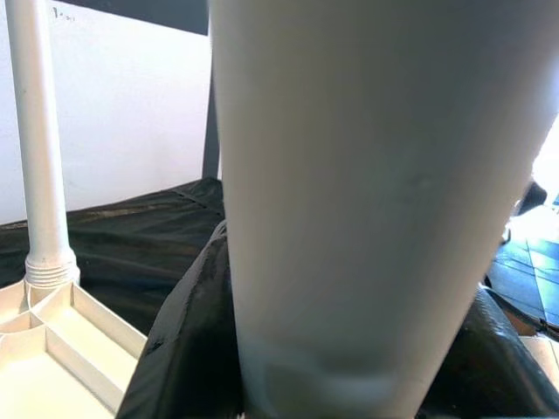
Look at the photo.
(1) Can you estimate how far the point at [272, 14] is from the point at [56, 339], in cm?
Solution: 41.3 centimetres
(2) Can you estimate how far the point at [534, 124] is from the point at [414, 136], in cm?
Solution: 1.5 centimetres
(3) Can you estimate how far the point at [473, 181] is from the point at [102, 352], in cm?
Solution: 44.9 centimetres
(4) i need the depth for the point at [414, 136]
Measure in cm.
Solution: 4.3 centimetres
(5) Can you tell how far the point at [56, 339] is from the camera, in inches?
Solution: 13.7 inches
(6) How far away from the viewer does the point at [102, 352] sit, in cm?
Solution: 39.3 centimetres
